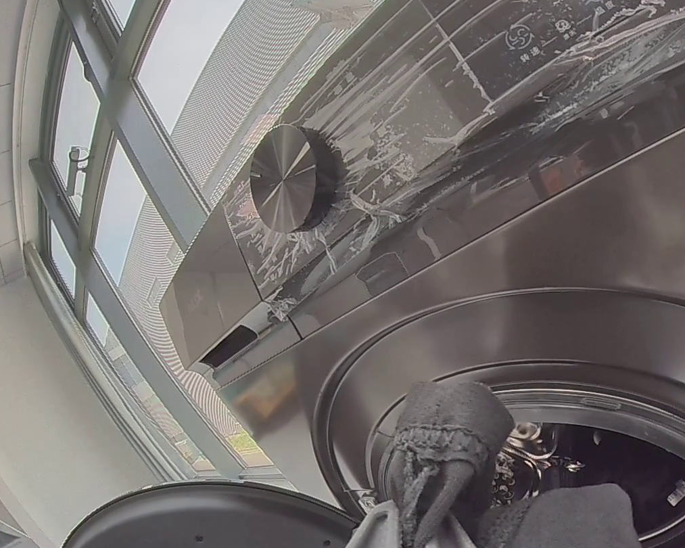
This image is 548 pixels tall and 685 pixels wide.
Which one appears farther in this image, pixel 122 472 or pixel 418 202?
pixel 122 472

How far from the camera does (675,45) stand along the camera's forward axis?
0.262 ft

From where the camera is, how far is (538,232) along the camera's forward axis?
14.0cm

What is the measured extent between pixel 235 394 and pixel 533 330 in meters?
0.31

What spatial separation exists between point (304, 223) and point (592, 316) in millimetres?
155

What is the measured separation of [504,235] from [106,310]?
280.5 cm

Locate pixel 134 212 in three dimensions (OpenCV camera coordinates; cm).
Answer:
(-108.9, -33.7, 174.9)

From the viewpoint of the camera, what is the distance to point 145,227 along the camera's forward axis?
1754mm

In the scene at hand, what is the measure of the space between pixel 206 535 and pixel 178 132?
146.0 centimetres

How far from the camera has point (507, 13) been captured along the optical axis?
11.4 cm

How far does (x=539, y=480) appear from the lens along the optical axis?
476 mm

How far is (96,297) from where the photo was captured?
2.31 meters

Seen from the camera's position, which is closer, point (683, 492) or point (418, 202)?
point (418, 202)

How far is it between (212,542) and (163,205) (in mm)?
1254

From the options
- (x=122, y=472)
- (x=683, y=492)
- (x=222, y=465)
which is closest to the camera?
(x=683, y=492)

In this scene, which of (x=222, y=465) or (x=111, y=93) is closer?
(x=111, y=93)

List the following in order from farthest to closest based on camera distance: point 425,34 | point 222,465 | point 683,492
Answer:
1. point 222,465
2. point 683,492
3. point 425,34

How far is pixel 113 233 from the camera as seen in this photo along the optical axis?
201.9 centimetres

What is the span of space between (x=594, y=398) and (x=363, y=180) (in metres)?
0.17

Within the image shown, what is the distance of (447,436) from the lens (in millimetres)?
73

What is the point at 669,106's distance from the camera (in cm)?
9.1

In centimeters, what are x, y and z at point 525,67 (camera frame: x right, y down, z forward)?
(6.6, -8.2, 11.5)

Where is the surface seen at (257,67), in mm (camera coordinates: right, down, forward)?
(-274, -640, 1027)
